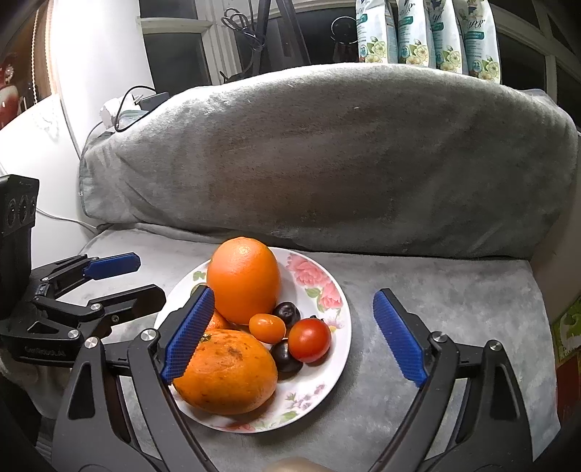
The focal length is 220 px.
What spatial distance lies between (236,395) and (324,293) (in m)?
0.112

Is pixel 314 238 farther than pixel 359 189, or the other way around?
pixel 314 238

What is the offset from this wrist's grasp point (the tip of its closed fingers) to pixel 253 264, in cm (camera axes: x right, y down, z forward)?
(-3.1, -1.0, 4.1)

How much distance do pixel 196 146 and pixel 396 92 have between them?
19.3cm

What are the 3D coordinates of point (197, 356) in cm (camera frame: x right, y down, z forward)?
(-5.6, 7.5, 10.8)

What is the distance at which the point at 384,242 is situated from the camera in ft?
0.734

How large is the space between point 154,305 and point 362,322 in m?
0.166

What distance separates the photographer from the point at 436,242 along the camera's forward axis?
201 millimetres

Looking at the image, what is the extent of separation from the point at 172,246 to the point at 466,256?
1.321ft

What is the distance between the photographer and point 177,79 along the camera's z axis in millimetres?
688

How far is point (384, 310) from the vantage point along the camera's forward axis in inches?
3.95

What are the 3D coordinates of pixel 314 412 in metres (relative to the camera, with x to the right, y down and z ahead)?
(0.017, 0.136, 0.125)

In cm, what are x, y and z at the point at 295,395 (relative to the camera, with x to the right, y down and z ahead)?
(0.2, 11.5, 12.5)

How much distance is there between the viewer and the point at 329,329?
14.7 centimetres

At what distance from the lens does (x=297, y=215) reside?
23.2 cm

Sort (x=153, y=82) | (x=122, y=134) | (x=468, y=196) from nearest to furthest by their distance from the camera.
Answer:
1. (x=468, y=196)
2. (x=122, y=134)
3. (x=153, y=82)

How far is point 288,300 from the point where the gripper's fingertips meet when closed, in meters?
0.079

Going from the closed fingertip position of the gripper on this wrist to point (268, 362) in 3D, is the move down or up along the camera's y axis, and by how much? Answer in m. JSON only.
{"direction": "down", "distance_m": 0.047}

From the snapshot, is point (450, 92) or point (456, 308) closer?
point (450, 92)

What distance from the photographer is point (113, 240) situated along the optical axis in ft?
1.200

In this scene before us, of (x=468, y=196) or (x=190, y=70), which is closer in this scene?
(x=468, y=196)

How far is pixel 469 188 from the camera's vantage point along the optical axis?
6.14 inches

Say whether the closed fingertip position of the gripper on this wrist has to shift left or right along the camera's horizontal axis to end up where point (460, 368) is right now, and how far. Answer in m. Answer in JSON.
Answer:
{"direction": "right", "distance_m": 0.062}

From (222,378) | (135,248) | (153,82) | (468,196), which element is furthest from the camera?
(153,82)

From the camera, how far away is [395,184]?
0.182 meters

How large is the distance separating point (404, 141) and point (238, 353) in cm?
19.5

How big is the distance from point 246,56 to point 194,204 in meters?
0.943
